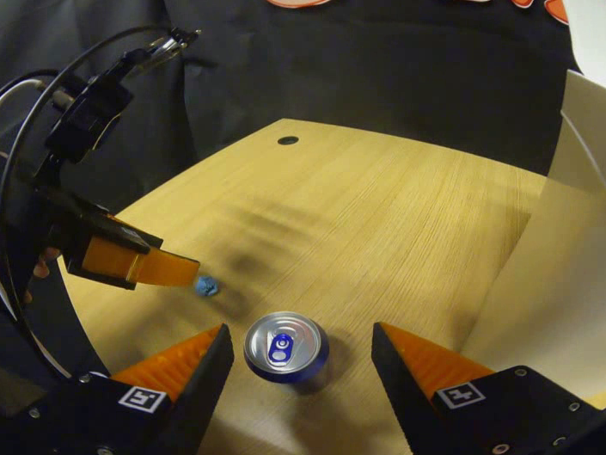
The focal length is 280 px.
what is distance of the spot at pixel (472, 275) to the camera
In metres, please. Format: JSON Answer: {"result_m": 0.29}
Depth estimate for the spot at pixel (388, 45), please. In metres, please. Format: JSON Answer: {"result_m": 0.43}
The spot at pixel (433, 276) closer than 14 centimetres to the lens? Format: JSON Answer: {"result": false}
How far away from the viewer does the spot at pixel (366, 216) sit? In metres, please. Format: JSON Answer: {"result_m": 0.39}
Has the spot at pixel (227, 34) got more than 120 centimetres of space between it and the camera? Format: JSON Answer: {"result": false}
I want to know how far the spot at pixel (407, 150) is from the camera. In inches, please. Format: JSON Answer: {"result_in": 20}
